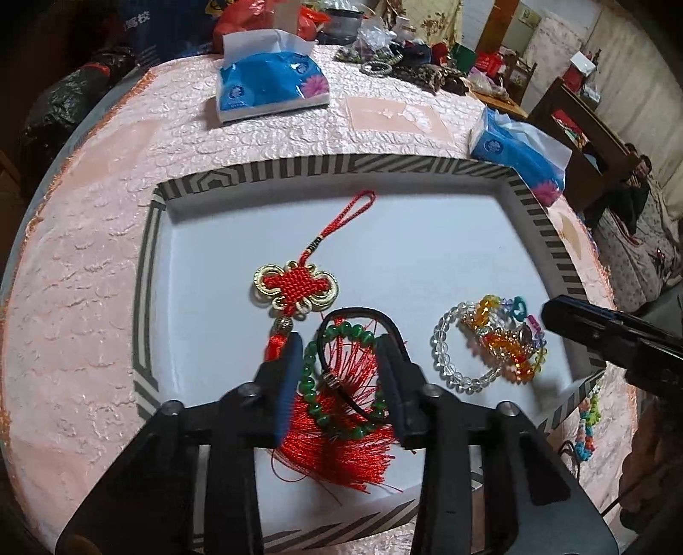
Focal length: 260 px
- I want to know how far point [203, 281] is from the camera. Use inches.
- 6.2 in
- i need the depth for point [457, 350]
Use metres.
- 0.159 m
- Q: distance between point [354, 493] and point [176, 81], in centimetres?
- 58.0 cm
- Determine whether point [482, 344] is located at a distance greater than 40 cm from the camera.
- no
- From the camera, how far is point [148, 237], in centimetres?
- 13.2 cm
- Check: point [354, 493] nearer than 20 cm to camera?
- yes
